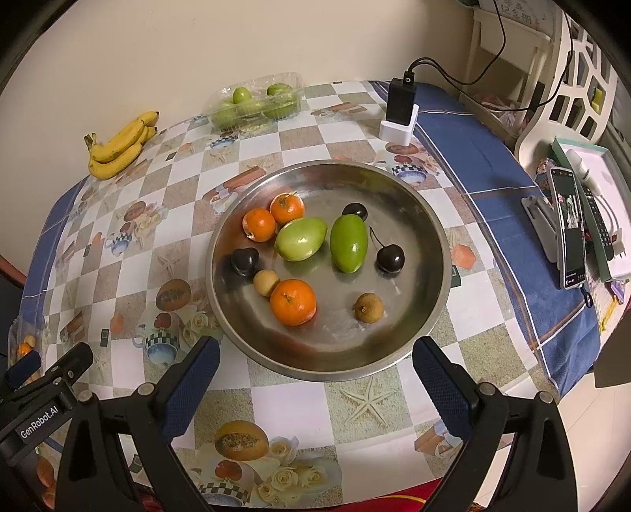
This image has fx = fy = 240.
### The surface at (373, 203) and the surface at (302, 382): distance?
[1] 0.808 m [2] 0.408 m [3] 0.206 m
[3]

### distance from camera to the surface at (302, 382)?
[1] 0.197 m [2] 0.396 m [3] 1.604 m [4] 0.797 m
[1]

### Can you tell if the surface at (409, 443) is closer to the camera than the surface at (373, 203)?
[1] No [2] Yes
[2]

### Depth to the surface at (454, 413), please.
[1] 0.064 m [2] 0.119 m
[1]

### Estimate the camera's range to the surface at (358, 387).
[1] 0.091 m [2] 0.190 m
[2]

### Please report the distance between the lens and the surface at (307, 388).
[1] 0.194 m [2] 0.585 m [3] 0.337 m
[1]

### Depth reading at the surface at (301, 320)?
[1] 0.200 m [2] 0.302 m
[1]

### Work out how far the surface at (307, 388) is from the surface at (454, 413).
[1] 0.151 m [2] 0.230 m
[1]

